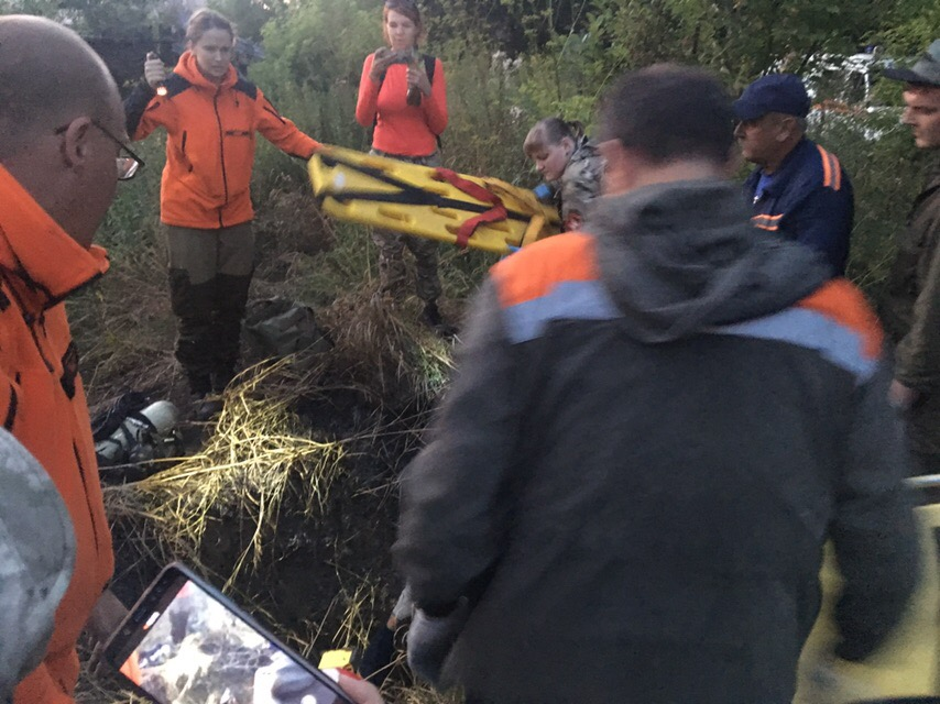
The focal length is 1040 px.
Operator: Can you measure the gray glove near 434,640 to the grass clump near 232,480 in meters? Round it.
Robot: I'd say 1.5 meters.
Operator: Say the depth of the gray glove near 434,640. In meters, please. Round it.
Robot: Roughly 2.0 meters from the viewpoint.
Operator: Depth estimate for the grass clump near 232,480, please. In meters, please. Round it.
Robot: Close to 3.3 meters.
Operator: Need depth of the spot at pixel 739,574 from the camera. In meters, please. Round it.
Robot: Maybe 1.8 meters.
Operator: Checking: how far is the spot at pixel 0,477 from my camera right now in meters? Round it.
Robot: That's 1.4 meters.
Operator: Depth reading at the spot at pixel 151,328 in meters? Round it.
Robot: It's about 4.1 meters away.
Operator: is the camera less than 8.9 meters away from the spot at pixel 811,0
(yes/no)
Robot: Yes
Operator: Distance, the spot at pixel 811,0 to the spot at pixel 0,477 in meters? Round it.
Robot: Just about 3.4 meters.
